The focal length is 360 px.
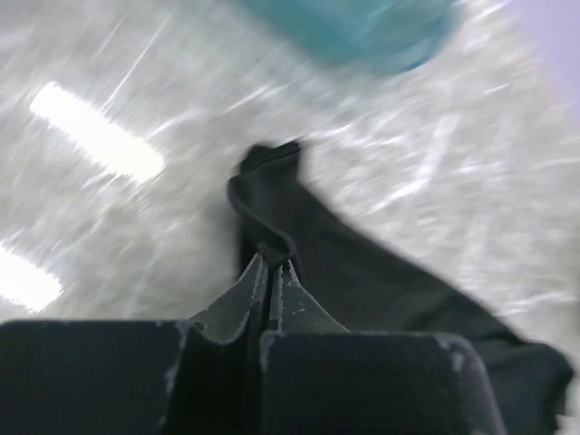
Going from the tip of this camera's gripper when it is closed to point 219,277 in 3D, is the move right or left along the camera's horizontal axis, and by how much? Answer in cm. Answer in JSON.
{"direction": "left", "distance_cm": 5.1}

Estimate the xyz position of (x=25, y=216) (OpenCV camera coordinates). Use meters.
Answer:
(-0.176, -0.002, 0.234)

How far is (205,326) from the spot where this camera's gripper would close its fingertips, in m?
0.07

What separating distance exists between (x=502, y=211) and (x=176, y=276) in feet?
1.34

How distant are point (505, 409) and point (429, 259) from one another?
0.26 meters

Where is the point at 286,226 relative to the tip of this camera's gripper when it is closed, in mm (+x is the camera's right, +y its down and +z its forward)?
(4, -12, 171)

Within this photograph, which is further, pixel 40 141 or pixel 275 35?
pixel 275 35

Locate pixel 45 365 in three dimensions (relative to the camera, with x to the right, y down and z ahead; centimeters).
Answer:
(-2.2, 1.3, 3.1)

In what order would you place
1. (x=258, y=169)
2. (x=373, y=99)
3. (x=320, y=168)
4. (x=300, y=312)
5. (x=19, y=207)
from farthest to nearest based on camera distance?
(x=373, y=99), (x=320, y=168), (x=258, y=169), (x=19, y=207), (x=300, y=312)

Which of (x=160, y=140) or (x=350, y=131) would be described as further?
(x=350, y=131)

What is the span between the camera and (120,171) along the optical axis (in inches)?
10.16

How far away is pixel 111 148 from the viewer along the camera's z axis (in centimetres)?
25.5

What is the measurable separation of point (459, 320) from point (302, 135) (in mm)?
295

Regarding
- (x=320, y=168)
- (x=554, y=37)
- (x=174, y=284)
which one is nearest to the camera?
(x=174, y=284)

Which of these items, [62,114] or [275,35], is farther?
[275,35]

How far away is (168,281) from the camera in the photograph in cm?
27.6

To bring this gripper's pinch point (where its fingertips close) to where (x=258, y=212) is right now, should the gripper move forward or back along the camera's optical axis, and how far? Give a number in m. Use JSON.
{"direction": "forward", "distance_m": 0.152}

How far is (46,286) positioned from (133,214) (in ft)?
0.24

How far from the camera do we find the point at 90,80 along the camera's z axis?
247mm

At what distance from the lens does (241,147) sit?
0.30 meters

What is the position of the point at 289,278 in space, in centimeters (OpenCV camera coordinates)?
(0.0, 1.9, 11.3)

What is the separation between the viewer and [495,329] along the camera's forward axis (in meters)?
0.45

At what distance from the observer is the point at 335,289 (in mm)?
349

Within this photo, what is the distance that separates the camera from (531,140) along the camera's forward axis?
0.47m

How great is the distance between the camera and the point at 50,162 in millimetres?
239

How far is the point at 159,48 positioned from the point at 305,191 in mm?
165

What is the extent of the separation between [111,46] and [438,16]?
0.25 meters
